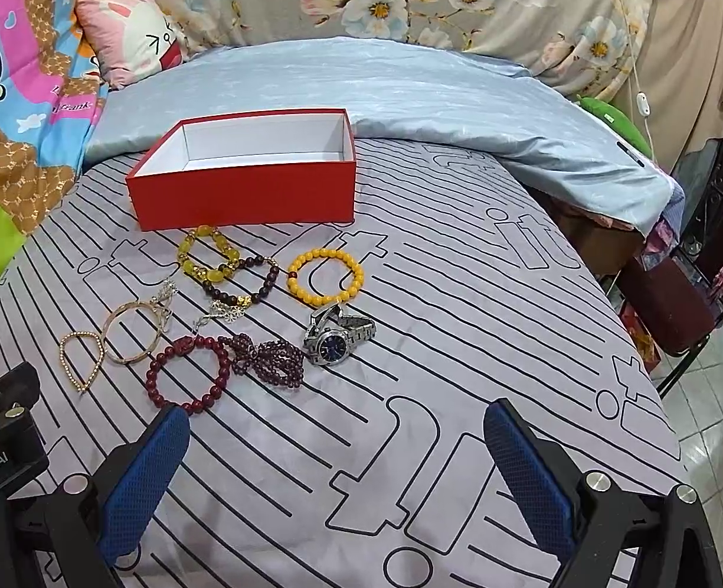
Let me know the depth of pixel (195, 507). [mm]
162mm
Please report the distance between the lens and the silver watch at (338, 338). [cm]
24.1cm
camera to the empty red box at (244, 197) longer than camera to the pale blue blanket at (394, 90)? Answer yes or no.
no
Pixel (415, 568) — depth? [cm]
15.0cm
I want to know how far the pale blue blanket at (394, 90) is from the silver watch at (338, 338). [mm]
608mm
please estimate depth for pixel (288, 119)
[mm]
439mm
